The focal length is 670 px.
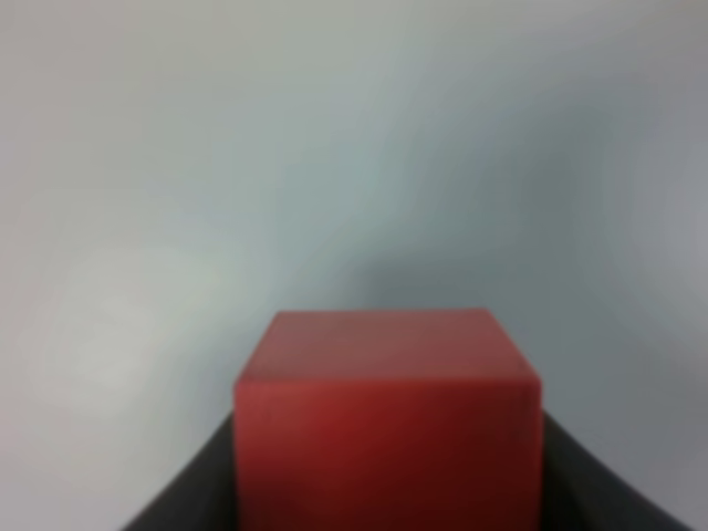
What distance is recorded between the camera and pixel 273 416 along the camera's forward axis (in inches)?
3.85

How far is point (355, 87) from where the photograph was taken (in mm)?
174

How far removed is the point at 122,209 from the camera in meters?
0.175

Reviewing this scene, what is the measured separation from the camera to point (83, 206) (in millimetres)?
174

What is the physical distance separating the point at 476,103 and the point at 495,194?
0.079 feet

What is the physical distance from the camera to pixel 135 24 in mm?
170

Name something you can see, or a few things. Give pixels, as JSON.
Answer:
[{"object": "red cube", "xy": [388, 410]}]

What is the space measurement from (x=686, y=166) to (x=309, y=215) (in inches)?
3.96

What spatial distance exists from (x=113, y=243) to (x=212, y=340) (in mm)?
36

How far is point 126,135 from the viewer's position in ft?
0.567

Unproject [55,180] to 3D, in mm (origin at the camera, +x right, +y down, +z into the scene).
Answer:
(-77, -22, 173)

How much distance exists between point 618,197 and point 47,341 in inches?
6.10

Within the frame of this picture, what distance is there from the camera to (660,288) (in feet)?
0.602

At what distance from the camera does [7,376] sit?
0.178 meters

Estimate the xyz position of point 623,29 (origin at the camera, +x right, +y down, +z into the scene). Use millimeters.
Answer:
(69, -61, 175)
